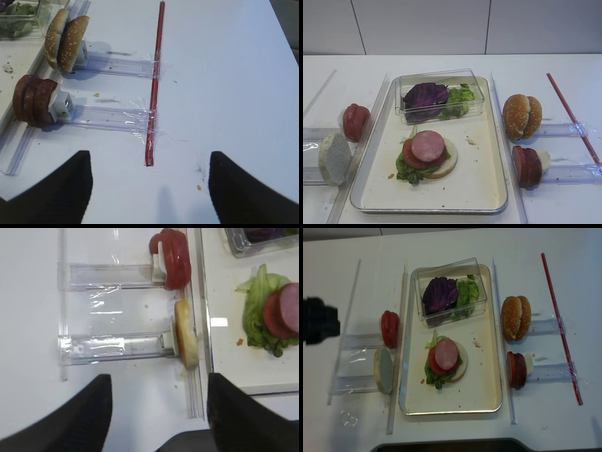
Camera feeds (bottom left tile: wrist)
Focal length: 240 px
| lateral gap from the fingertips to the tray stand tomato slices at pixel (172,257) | right by 19 millimetres |
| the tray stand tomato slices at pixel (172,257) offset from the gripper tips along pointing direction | 213 millimetres |
